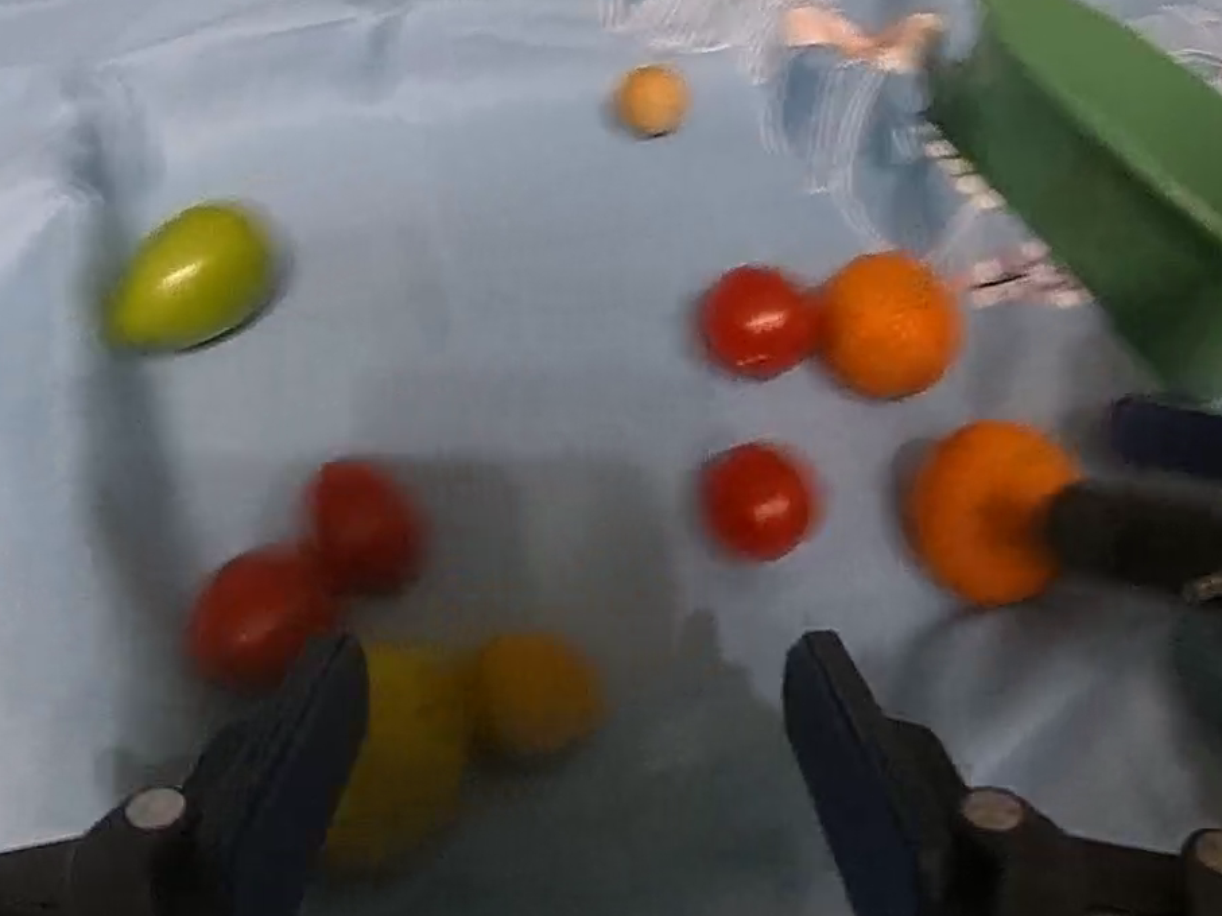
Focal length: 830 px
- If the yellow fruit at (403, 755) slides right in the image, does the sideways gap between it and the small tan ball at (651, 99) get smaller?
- yes
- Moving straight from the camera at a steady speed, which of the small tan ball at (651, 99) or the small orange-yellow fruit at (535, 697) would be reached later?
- the small tan ball
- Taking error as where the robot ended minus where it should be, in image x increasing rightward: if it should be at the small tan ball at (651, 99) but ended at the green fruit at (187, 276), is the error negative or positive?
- negative
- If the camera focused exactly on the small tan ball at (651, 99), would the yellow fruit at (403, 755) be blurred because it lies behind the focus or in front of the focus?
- in front of the focus
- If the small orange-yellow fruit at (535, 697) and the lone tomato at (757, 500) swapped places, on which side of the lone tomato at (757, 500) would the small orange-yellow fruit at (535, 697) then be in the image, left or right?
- right
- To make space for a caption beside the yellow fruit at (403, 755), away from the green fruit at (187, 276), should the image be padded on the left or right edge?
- right
